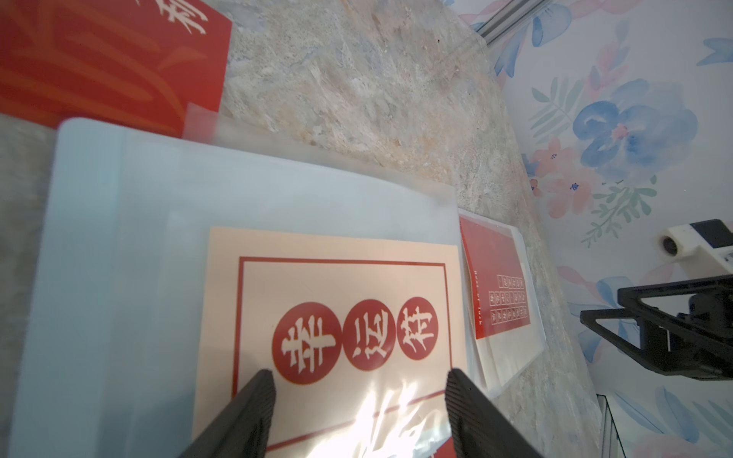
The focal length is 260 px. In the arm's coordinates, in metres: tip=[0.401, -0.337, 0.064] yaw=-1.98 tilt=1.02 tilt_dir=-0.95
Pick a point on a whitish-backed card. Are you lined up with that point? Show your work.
Whitish-backed card: at (339, 312)
Where the gripper would land if it went straight down: (321, 370)
Offset right in the image: about 0.009 m
Offset up in the image: about 0.024 m
Image right, in the arm's axes = (cos(yaw), sin(yaw)) = (cos(-1.98), sin(-1.98)) = (-0.398, -0.917)
Image up, in the arm's axes = (-sin(yaw), cos(yaw)) = (0.917, -0.398)
Move = offset right * image right + offset up * image up = 0.009 * (-0.398, -0.917) + 0.024 * (0.917, -0.398) = (0.018, -0.018) m
New position = tip + move = (0.401, -0.337) + (0.018, -0.018) = (0.419, -0.355) m
Length of the move = sqrt(0.018^2 + (-0.018)^2) = 0.025 m
Lined up (within 0.02 m)? 0.025 >= 0.02, so no
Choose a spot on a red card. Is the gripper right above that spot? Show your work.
Red card: at (497, 277)
Where the gripper would land if it went straight down: (321, 370)
Offset right in the image: about 0.199 m
Offset up in the image: about 0.062 m
Image right, in the arm's axes = (cos(yaw), sin(yaw)) = (cos(-1.98), sin(-1.98)) = (-0.398, -0.917)
Image up, in the arm's axes = (-sin(yaw), cos(yaw)) = (0.917, -0.398)
Move = offset right * image right + offset up * image up = 0.199 * (-0.398, -0.917) + 0.062 * (0.917, -0.398) = (-0.022, -0.207) m
New position = tip + move = (0.401, -0.337) + (-0.022, -0.207) = (0.379, -0.544) m
Length of the move = sqrt((-0.022)^2 + (-0.207)^2) = 0.208 m
Lined up (within 0.02 m)? 0.208 >= 0.02, so no
